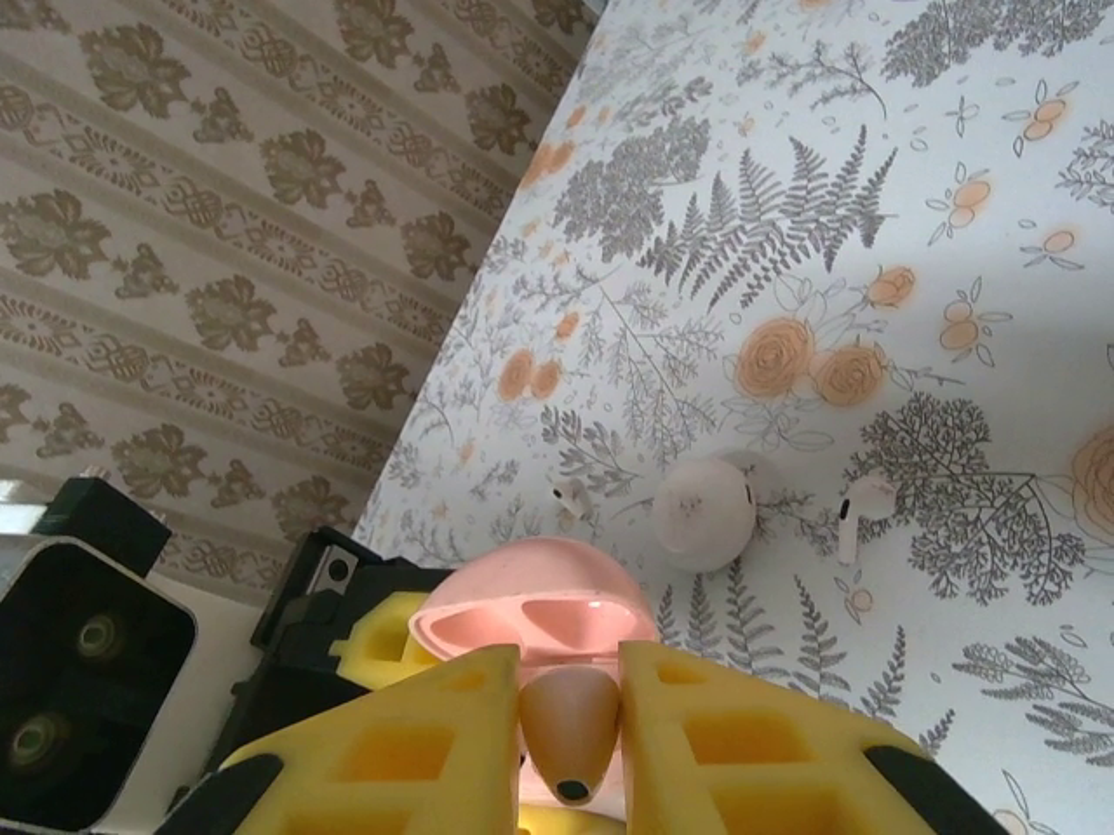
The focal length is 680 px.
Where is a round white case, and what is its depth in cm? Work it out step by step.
Position in the image: (704, 514)
Endpoints: (704, 458), (704, 571)
Size in pixels = 571 - 458 = 113 px
Physical size ≈ 4.7 cm
Distance from the camera = focal length · physical size / size in pixels = 680 · 4.7 / 113 = 28.3 cm
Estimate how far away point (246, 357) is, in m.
0.599
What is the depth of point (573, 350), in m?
0.438
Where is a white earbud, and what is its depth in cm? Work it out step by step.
Position in the image: (862, 508)
Endpoints: (839, 541), (886, 480)
Size in pixels = √((886 - 839)² + (541 - 480)²) = 77 px
Physical size ≈ 2.7 cm
Distance from the camera = focal length · physical size / size in pixels = 680 · 2.7 / 77 = 23.8 cm
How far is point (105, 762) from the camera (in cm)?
12.2
